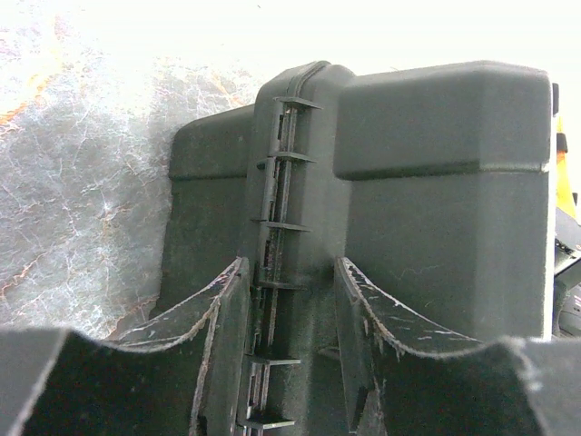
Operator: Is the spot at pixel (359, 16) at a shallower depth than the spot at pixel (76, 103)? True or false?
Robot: false
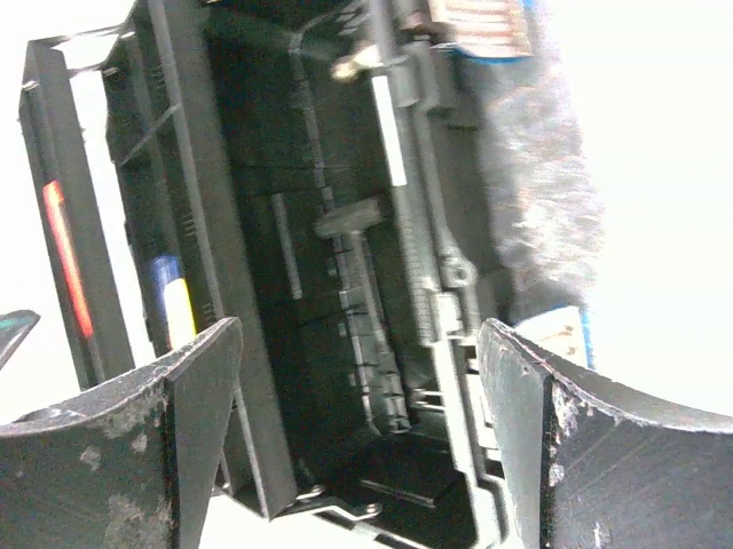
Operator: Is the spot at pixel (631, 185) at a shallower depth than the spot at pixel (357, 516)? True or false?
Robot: true
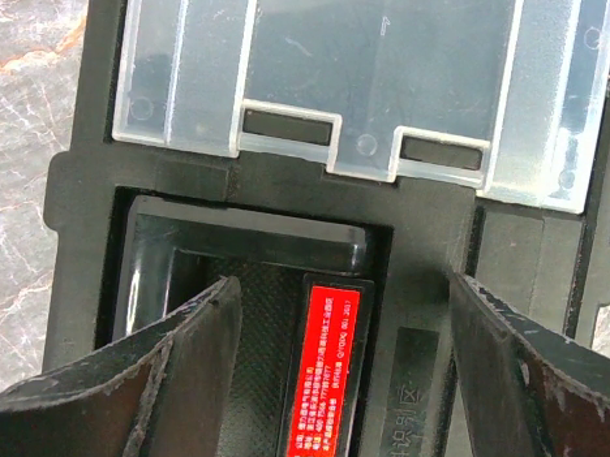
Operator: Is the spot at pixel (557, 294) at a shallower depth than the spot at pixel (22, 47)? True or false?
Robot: true
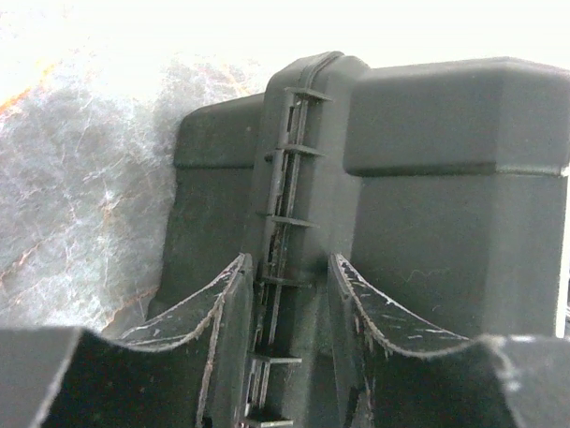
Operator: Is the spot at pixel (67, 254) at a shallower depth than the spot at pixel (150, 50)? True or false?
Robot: true
